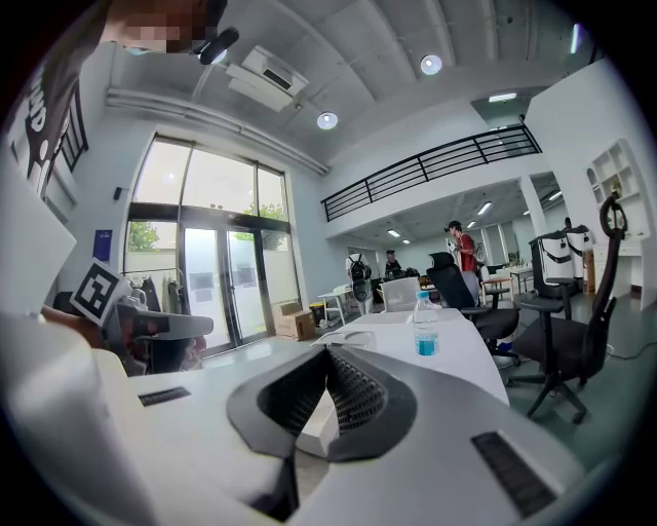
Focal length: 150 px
Does the surface at x=368, y=144 sit beyond the 6 feet mark from the camera? Answer yes or no.
Yes

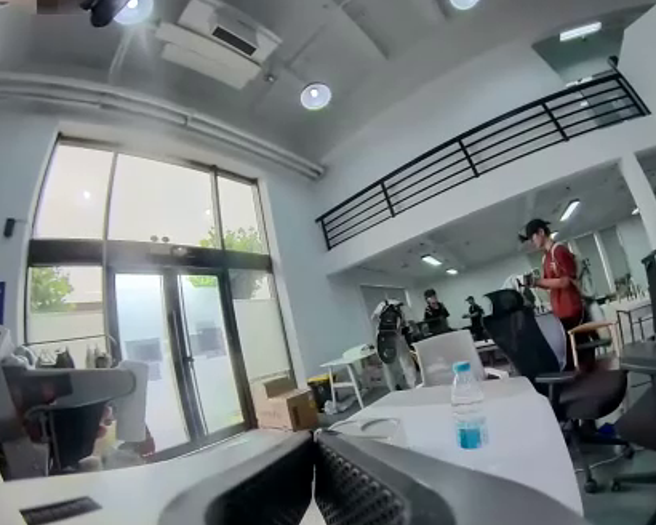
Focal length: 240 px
Does the surface at x=208, y=164 sit beyond the 30 feet mark from the camera? Answer yes or no.
No

